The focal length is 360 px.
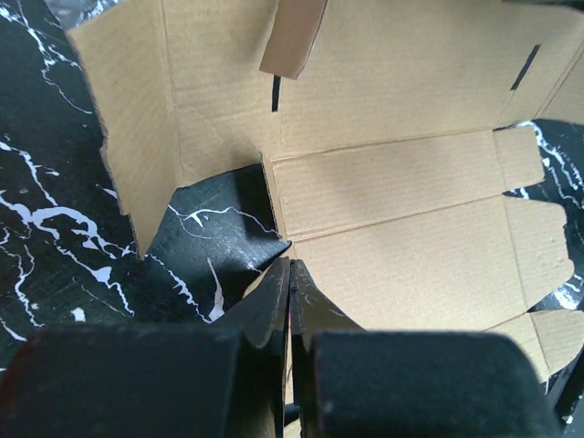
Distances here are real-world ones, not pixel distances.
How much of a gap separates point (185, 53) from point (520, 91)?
9.22 inches

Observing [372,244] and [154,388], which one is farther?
[372,244]

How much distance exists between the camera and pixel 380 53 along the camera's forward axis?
0.606 feet

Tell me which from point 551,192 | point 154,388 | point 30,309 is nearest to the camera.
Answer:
point 154,388

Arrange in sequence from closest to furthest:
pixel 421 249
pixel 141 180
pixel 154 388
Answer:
pixel 154 388 → pixel 141 180 → pixel 421 249

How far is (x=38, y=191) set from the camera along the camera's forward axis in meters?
0.165

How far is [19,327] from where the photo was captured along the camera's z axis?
0.517 feet

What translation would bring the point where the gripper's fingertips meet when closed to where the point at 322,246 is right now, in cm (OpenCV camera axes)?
(1.9, -0.5, 6.2)

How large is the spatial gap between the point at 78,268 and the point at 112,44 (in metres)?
0.114

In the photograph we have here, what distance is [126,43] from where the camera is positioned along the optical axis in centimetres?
10.2

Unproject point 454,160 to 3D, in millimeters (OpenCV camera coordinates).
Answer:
(115, -44, 252)

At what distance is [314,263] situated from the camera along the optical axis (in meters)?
0.208

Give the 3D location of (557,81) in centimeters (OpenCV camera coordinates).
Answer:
(19.4, -10.3, 25.8)

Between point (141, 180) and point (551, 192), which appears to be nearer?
point (141, 180)

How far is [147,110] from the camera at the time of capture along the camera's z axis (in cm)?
12.5

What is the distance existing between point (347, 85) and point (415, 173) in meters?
0.082

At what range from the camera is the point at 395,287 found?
22.6cm

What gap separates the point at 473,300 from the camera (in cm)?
24.7

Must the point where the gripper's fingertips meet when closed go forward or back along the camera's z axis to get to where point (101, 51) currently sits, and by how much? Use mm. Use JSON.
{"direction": "back", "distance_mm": 59}

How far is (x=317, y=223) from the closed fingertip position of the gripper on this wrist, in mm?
67

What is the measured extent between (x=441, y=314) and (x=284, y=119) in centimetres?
16.2

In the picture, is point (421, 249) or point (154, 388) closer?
point (154, 388)

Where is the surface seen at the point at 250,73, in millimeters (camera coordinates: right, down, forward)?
(-19, -67, 160)

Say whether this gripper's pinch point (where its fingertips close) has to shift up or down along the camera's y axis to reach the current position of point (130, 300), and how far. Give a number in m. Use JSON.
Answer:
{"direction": "down", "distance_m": 0.019}

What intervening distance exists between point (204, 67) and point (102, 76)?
6.1 cm

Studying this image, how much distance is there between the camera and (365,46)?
179 mm
